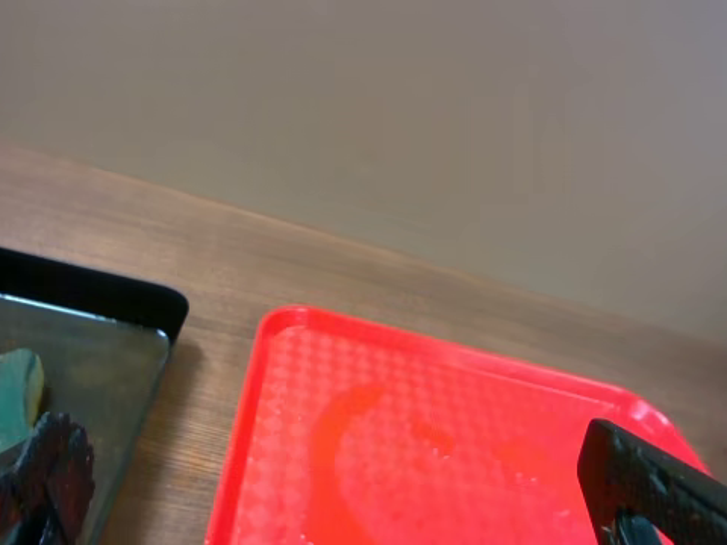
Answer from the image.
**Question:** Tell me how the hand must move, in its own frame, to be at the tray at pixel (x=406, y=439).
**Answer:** 0.054 m to the right / 0.206 m down / 0.210 m forward

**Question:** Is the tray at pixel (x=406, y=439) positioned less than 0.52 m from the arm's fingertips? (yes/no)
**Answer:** yes

